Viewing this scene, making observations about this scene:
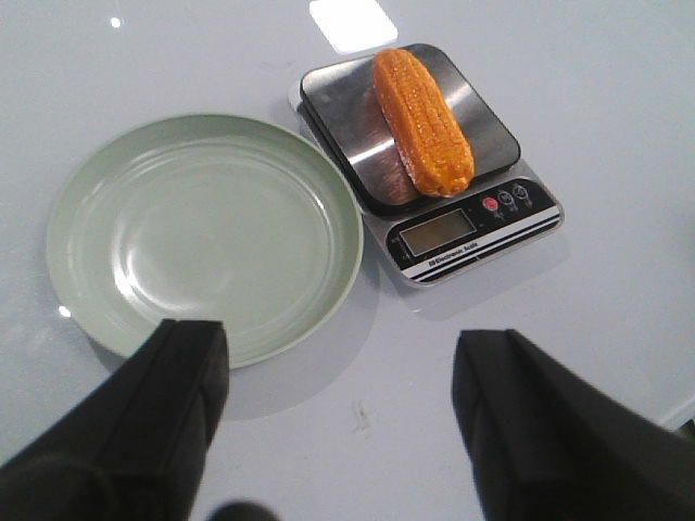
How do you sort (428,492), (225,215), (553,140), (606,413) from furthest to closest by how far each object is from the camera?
(553,140) > (225,215) > (428,492) > (606,413)

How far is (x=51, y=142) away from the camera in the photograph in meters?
0.402

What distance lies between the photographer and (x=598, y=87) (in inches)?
20.89

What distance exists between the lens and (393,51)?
15.90 inches

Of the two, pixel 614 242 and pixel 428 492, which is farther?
pixel 614 242

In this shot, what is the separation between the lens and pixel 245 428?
1.027 feet

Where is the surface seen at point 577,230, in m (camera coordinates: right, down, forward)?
(0.183, -0.005, 0.428)

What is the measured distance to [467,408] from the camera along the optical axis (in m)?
0.102

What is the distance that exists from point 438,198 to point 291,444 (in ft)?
0.633

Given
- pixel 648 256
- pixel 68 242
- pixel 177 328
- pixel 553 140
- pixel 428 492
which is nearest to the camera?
pixel 177 328

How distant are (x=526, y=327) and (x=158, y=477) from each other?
13.36 inches

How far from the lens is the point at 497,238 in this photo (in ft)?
1.253

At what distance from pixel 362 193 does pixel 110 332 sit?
182 mm

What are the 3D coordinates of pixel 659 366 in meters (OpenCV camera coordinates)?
(0.217, 0.090, 0.374)

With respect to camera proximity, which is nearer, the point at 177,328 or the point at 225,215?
the point at 177,328

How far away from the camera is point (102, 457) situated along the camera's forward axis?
0.074m

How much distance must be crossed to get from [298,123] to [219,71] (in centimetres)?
8.9

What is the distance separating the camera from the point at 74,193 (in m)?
0.353

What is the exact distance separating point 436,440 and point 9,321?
269 millimetres

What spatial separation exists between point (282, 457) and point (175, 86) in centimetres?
31.1

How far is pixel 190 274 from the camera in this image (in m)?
0.352

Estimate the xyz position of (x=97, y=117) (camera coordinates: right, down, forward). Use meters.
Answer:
(-0.197, -0.093, 0.421)

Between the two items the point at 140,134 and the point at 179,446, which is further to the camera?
the point at 140,134
